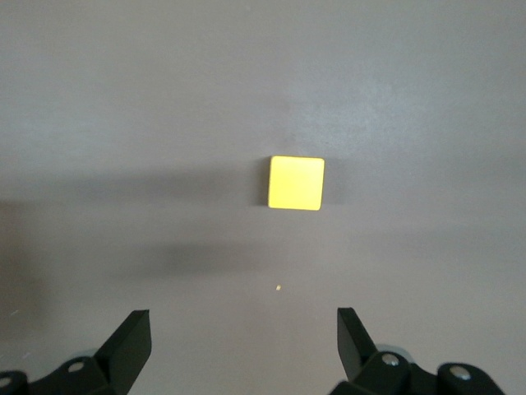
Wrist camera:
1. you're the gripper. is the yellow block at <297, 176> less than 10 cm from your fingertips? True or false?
false
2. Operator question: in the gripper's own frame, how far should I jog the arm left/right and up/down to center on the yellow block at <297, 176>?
right 4.2 cm / up 6.5 cm
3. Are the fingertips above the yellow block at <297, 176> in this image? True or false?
false
